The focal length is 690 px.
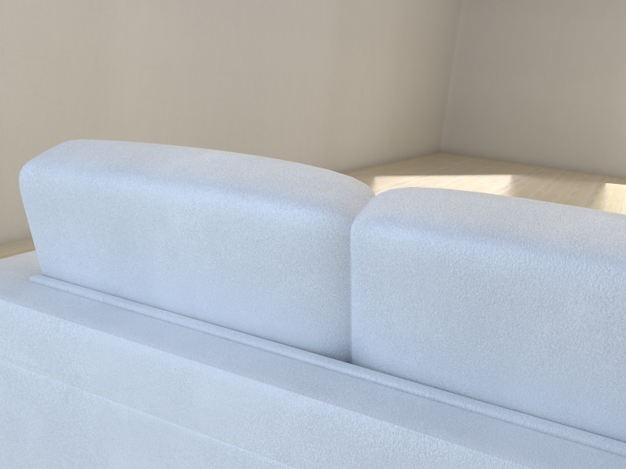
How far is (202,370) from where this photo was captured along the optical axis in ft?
3.31

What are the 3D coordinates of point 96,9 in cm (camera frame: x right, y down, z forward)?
(-120, -125, 379)

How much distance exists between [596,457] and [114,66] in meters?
3.72

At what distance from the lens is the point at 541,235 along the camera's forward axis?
872 millimetres

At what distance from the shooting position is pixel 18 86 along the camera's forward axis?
3.41 meters

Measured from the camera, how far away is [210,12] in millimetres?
4766

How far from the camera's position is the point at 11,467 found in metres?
1.23

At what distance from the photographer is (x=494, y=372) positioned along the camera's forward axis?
0.94 metres

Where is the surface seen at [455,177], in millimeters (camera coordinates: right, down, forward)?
(1685, -678, 8167)

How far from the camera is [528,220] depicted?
903 mm

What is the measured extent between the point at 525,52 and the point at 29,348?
34.5ft

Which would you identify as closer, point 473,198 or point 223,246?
point 473,198

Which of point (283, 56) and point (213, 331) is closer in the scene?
point (213, 331)

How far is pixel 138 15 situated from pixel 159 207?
338 centimetres

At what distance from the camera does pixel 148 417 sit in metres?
1.07

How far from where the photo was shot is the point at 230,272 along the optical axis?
108cm

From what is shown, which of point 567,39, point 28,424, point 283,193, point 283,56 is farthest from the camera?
point 567,39

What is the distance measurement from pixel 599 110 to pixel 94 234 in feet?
33.9

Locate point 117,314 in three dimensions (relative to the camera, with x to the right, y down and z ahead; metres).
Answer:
(-0.33, 0.13, 1.15)

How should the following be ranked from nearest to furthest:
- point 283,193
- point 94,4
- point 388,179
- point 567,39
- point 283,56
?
point 283,193 < point 94,4 < point 283,56 < point 388,179 < point 567,39

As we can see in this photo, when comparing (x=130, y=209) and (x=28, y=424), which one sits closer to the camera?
(x=130, y=209)

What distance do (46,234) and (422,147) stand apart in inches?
371

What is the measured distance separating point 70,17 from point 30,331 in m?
2.92
